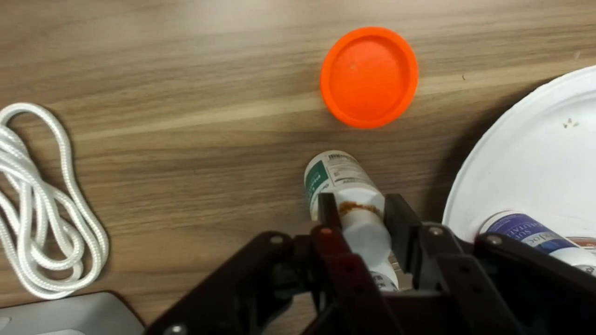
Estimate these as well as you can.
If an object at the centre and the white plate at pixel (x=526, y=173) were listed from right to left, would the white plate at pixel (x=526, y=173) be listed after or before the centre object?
before
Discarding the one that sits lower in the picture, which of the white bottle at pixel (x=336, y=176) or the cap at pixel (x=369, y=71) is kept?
the cap
